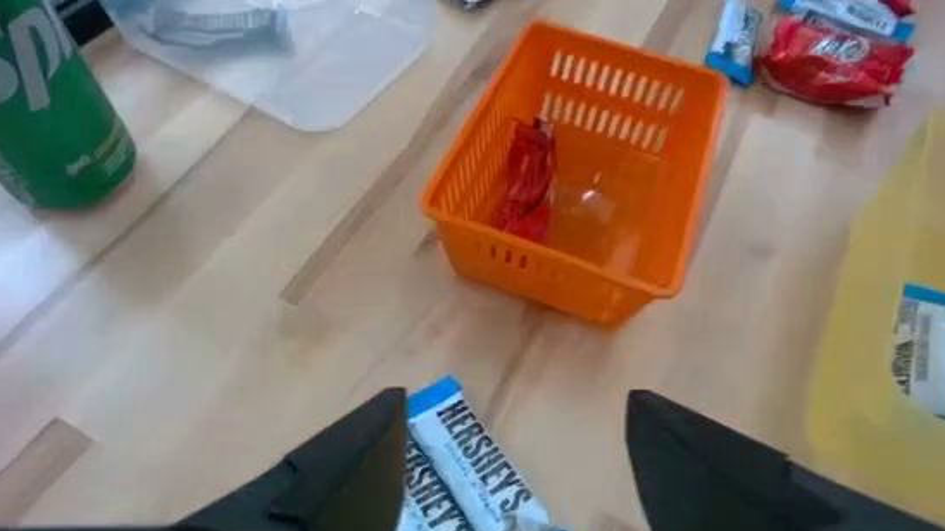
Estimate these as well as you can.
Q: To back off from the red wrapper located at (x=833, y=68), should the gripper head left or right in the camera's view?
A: left
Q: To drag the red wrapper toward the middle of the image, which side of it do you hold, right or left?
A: left
